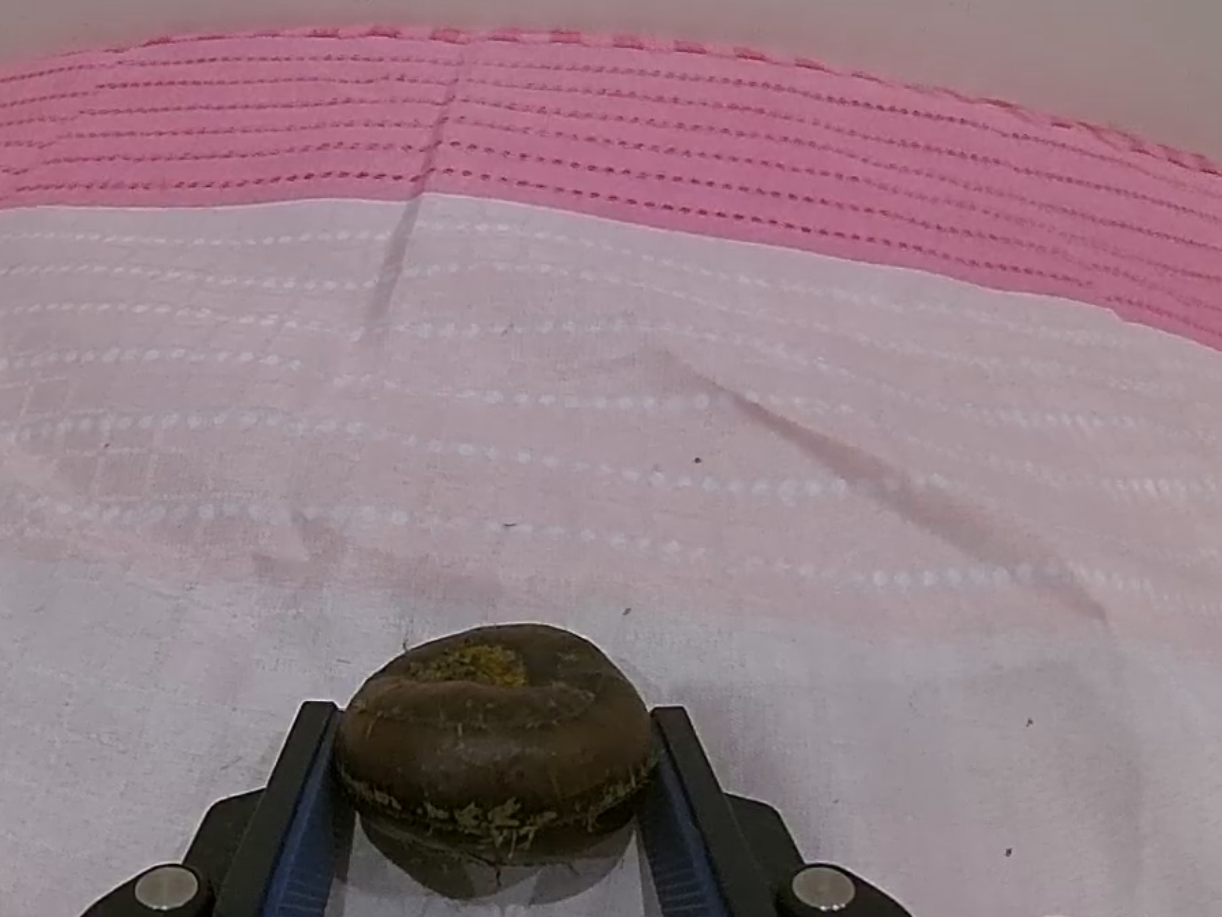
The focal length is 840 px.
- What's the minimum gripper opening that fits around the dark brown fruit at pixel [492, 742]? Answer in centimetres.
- 4.0 centimeters
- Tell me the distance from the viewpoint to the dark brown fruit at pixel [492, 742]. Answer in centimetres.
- 9.8 centimeters
